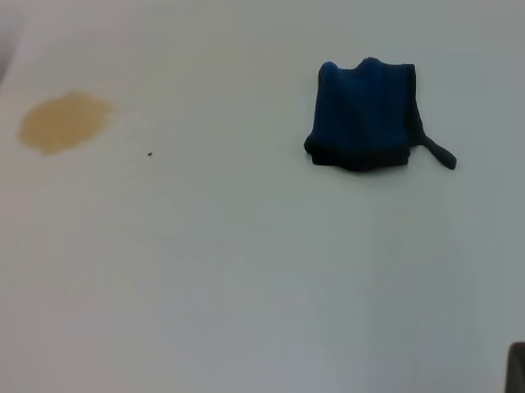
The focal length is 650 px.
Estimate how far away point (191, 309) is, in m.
0.51
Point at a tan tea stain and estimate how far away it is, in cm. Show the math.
Pixel: (60, 124)
Edge pixels: (20, 138), (110, 105)
Size in the image = √((110 - 20)² + (138 - 105)²) = 96 px
Real size ≈ 8.5 cm
Depth = focal length × real size / size in the image = 650 × 8.5 / 96 = 57.6 cm
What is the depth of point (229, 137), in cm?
59.8
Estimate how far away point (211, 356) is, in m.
0.49
